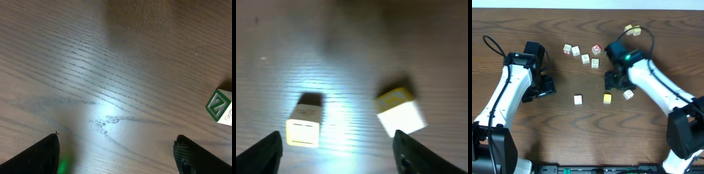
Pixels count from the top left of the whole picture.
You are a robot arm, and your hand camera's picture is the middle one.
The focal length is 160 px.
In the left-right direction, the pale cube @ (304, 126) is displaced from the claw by 1.1 inches to the left.
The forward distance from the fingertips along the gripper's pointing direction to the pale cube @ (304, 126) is 1.8 inches.
